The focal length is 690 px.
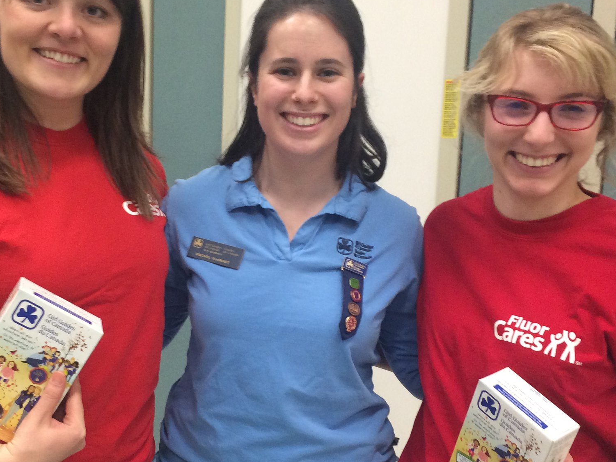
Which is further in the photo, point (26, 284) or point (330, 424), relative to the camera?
point (330, 424)

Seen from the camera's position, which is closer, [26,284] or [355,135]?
[26,284]

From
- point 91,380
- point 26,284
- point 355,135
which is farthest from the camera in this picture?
point 355,135

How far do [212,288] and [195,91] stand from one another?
1344mm

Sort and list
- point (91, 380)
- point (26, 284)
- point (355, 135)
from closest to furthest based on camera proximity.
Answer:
point (26, 284) < point (91, 380) < point (355, 135)

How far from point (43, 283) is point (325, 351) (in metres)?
0.47

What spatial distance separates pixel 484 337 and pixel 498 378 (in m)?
0.11

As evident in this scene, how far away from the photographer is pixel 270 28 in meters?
1.27

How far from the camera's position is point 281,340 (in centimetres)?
116

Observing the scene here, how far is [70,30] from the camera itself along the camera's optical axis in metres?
1.02

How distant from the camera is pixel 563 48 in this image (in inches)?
40.3

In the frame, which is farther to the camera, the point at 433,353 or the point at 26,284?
the point at 433,353

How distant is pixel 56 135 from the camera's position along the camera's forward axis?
1114 mm

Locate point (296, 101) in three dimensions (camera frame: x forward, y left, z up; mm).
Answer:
(1221, 21, 225)

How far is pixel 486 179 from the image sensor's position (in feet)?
6.55

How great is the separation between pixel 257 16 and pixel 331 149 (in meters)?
0.29

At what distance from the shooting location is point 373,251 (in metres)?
1.25

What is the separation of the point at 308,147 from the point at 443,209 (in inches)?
10.6

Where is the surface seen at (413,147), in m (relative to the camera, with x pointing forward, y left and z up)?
(2.09, -0.31, 0.24)

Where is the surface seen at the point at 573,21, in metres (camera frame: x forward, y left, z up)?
(1.05, -0.38, 0.30)

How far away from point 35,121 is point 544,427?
89 cm

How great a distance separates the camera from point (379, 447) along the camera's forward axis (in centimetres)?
124

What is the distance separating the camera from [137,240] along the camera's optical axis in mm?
1117
